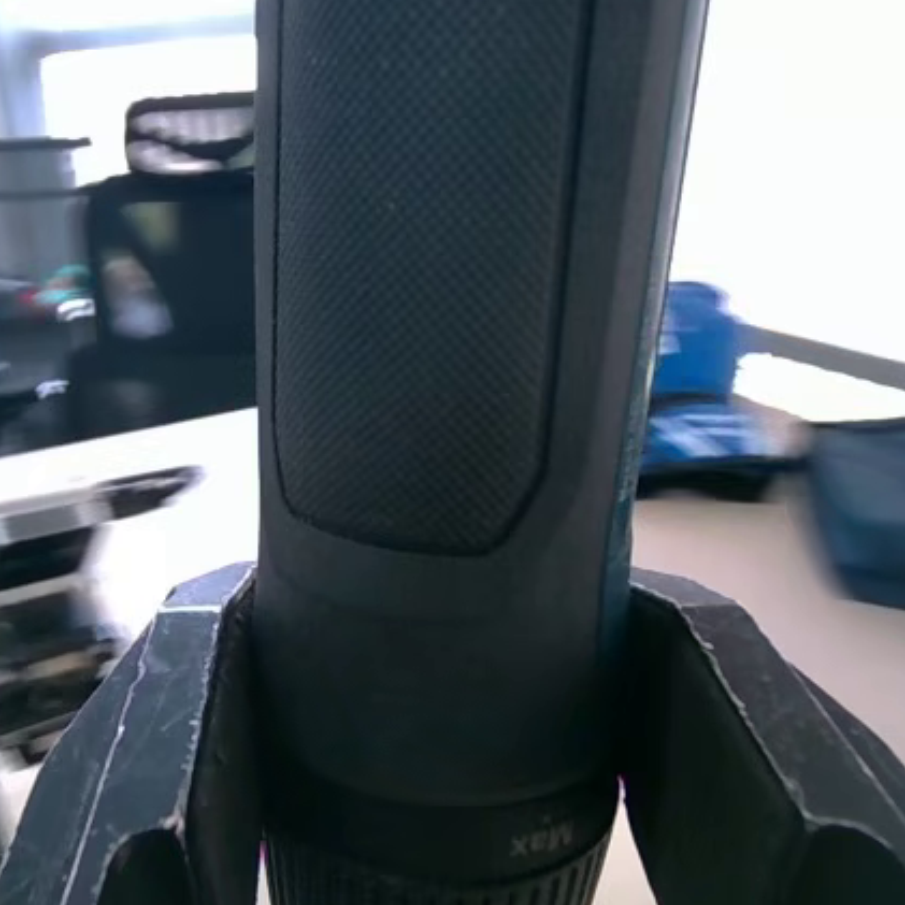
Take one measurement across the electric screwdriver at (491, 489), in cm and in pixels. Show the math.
Actual span ≈ 3.1 cm
Edges: (261, 486), (631, 492)
Apparent span = √((631 - 261)² + (492 - 486)²) = 370 px
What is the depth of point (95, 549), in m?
0.306
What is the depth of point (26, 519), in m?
0.292
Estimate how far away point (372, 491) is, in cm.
6.7
